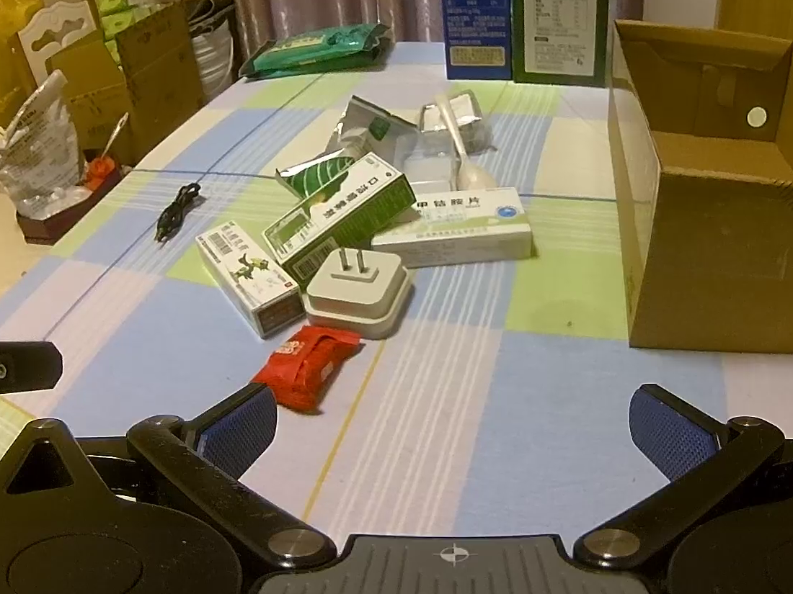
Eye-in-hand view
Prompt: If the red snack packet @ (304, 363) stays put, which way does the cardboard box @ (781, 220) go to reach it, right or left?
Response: left

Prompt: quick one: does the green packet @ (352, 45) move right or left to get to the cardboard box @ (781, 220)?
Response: right

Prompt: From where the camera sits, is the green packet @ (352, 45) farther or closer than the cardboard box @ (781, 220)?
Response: farther

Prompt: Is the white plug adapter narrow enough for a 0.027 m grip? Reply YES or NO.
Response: NO

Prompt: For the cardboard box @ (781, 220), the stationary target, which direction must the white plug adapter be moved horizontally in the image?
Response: right

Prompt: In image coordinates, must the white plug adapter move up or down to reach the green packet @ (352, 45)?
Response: up

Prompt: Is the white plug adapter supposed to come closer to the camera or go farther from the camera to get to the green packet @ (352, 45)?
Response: farther

